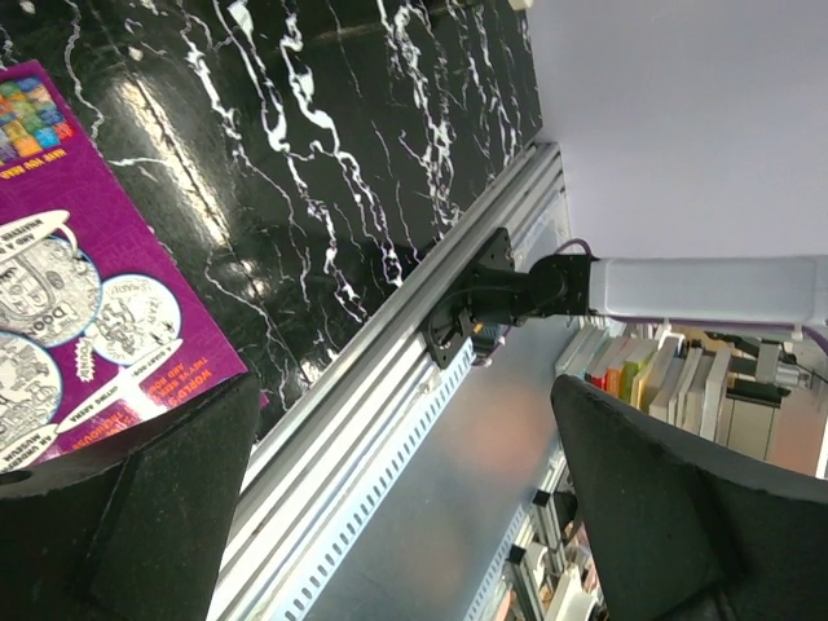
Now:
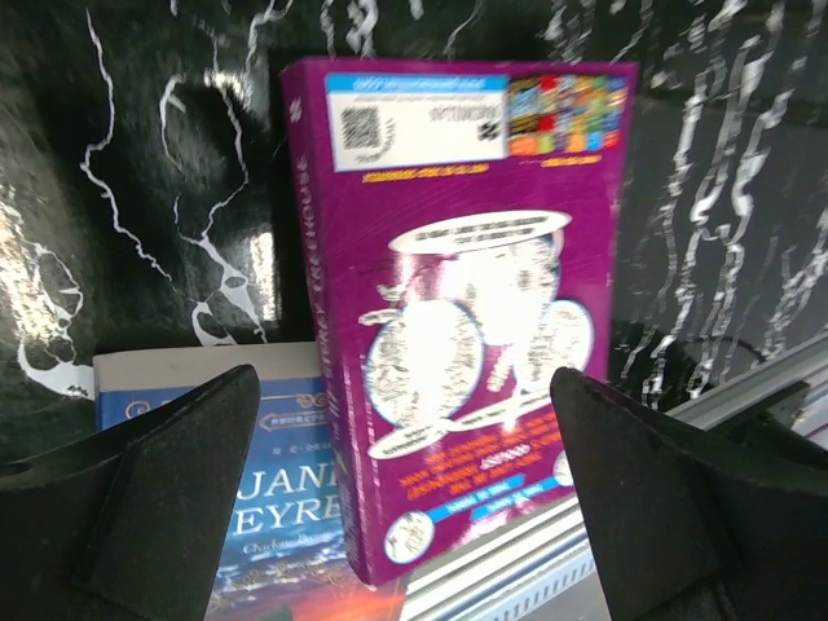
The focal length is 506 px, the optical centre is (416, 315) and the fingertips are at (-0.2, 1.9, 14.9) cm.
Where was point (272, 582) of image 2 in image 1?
out of view
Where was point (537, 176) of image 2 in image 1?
[4, 189]
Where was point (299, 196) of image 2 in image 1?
out of view
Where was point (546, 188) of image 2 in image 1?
[22, 195]
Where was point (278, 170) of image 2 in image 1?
out of view
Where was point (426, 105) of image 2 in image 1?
out of view
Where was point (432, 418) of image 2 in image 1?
[31, 430]
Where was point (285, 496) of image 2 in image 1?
out of view
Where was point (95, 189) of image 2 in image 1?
out of view
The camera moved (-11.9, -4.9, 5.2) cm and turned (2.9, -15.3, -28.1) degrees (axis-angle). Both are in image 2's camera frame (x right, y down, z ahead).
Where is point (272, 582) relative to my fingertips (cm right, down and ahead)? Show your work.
Match in image 1: out of view, so can't triangulate
Depth by eye ≈ 22.9 cm
Right of the camera ≈ -6.6 cm
Down from the camera ≈ 12.3 cm
Offset = (right, down, depth) − fingertips = (-6.6, 12.3, 22.9) − (-0.2, 1.9, 14.9) = (-6.4, 10.4, 8.0) cm
Between the fingers? no
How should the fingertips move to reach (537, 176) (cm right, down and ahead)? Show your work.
Match in image 1: (4, 189)
Lens distortion: small
Corrected for the turn = (4, 189) rotated by (-2.9, 15.3, 28.1) degrees = (273, 108)
Disparity in x = 273 − 537 = -264 px
Pixels from centre = 273 − 416 = -143 px
Depth = (focal length × move right − pixels from centre × move ahead) / disparity = (506 × (-11.9) − (-143) × 5.2) / (-264) = (-6021.4 − (-743.6)) / (-264) = -5277.8 / (-264) = 20.0 cm
Right of the camera = (x − centre x) × depth / focal length = (537 − 416) × 20.0 / 506 = 4.8 cm
Down from the camera = (y − centre y) × depth / focal length = (176 − 315) × 20.0 / 506 = -5.5 cm
Offset = (right, down, depth) − fingertips = (4.8, -5.5, 20.0) − (-0.2, 1.9, 14.9) = (5.0, -7.4, 5.1) cm
Between the fingers? no
